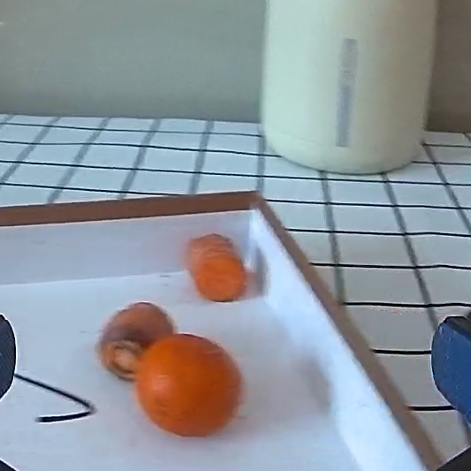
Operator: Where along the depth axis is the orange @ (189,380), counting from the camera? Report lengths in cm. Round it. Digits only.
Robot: 24
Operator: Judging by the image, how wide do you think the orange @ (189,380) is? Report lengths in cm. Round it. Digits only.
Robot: 4
